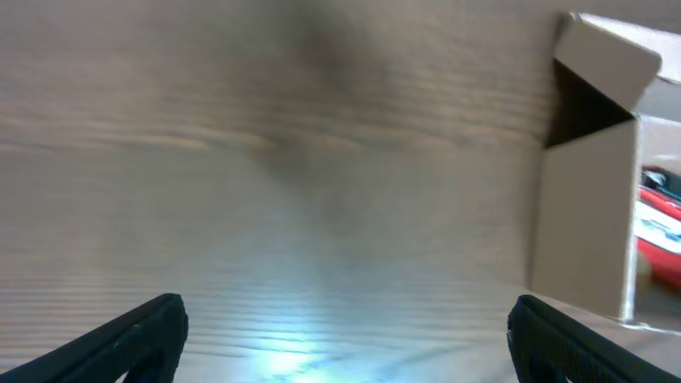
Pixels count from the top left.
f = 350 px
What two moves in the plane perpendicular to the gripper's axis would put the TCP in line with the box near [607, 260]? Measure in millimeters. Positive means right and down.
[180, 72]

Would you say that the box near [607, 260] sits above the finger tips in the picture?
yes

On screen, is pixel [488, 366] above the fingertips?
no

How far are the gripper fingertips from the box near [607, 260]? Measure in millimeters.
227

